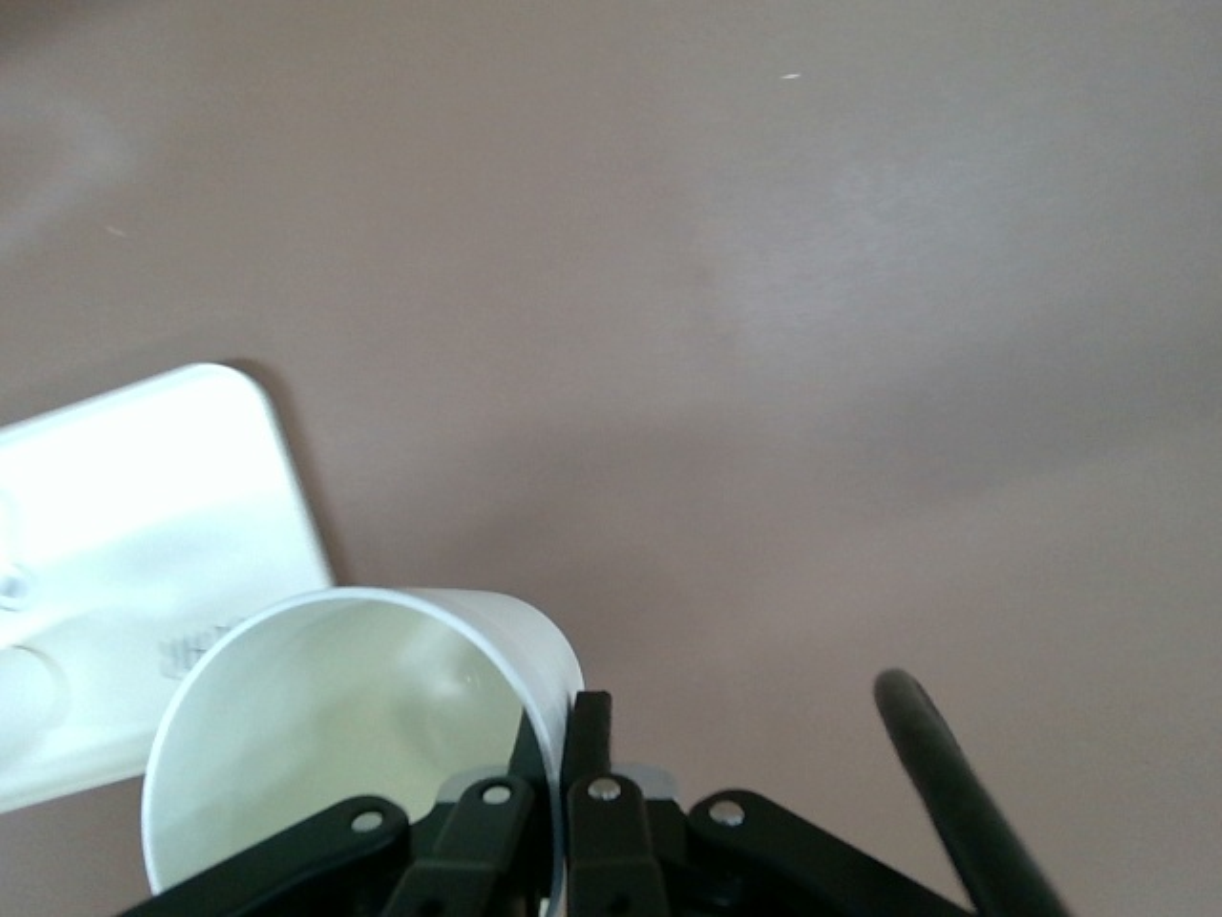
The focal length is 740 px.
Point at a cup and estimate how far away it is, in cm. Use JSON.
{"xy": [354, 688], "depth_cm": 17.9}
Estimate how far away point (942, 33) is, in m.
0.365
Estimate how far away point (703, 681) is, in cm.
42.0
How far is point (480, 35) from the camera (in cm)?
38.4
